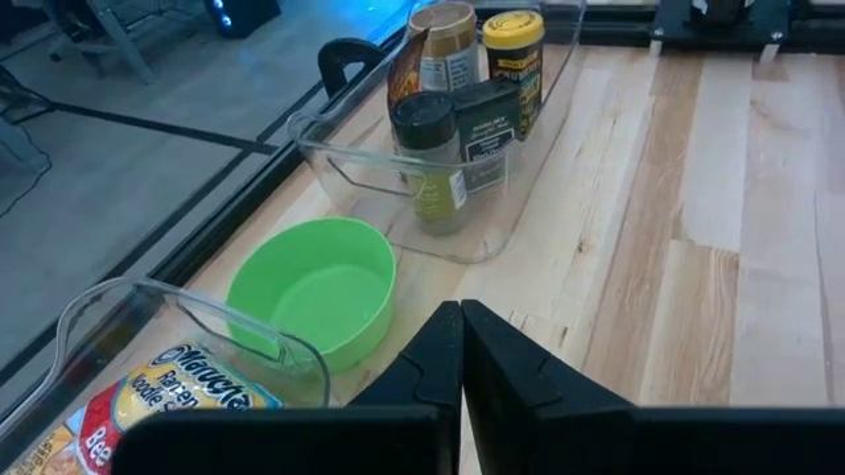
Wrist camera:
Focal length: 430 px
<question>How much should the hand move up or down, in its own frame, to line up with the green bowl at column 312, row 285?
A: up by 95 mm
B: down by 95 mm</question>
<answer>B</answer>
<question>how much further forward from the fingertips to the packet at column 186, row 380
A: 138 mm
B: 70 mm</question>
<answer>B</answer>
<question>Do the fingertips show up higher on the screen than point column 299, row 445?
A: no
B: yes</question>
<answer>B</answer>
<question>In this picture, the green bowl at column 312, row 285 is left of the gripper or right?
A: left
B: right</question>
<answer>A</answer>
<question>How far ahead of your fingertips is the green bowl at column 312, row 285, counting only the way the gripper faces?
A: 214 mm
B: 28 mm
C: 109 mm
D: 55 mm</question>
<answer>A</answer>
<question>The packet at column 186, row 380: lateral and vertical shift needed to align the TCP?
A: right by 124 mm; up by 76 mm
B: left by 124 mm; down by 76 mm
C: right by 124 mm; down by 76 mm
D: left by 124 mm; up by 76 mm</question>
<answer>B</answer>
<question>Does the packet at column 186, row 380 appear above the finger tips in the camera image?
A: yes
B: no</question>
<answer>B</answer>
